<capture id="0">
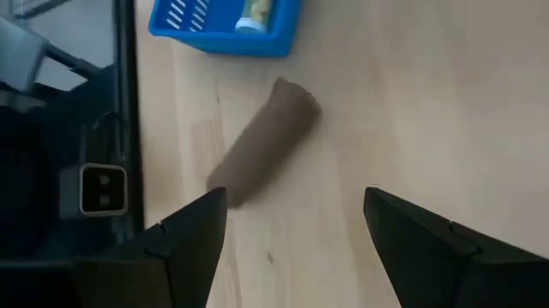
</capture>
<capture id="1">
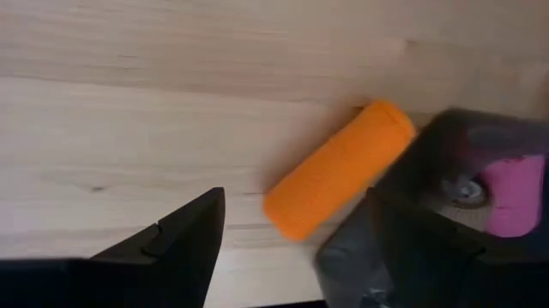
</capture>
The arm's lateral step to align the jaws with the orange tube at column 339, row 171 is 3 cm to the right.
